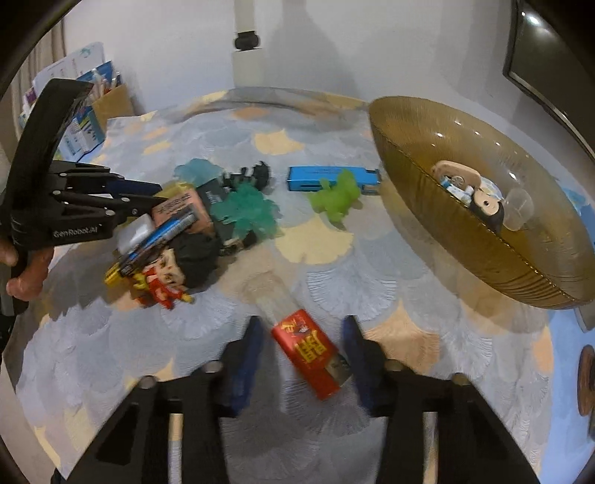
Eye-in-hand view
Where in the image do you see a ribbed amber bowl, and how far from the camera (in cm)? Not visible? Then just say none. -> (483, 238), 8.3 cm
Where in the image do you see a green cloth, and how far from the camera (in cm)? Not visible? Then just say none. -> none
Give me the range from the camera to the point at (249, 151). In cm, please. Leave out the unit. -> 22.2
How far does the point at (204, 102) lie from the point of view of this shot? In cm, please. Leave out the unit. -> 26.4
